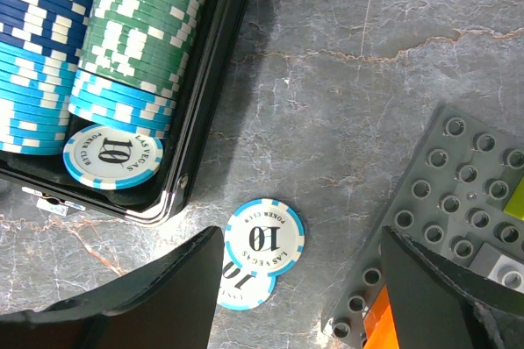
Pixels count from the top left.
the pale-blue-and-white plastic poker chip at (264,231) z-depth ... 191 mm
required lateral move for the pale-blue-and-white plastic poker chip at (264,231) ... left
